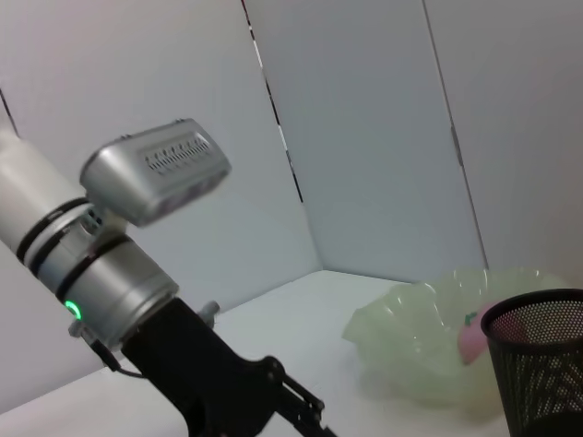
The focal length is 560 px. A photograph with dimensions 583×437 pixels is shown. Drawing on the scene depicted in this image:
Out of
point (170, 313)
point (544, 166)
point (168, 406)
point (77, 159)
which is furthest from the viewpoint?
point (77, 159)

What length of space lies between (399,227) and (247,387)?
0.487 metres

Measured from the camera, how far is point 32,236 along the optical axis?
34.0 centimetres

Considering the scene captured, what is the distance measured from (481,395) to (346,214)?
18.12 inches

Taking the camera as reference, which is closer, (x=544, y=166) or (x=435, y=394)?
(x=435, y=394)

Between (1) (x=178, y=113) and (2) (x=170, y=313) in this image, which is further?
(1) (x=178, y=113)

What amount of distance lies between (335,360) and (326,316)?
0.479ft

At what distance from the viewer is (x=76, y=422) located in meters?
0.680

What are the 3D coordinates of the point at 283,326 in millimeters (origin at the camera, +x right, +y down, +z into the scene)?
(-11, 154, 793)

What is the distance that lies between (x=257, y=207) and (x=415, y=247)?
0.306m

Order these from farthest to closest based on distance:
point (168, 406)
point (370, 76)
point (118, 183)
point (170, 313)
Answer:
point (370, 76) > point (168, 406) > point (170, 313) > point (118, 183)

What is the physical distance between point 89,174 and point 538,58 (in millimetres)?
423

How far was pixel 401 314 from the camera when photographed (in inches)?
23.93

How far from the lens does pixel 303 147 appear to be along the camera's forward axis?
936 millimetres

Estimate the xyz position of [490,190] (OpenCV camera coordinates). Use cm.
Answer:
(22.3, -3.2, 62.7)

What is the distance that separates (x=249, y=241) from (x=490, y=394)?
0.564 m

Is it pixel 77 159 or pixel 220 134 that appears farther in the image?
pixel 220 134

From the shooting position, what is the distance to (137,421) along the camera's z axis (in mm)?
633

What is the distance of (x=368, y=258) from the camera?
0.885m

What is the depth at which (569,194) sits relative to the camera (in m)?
0.546

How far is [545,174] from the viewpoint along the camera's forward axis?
561 millimetres

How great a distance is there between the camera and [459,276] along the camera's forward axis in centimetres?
62.5

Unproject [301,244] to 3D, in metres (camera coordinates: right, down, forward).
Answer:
(0.018, 0.048, 1.007)
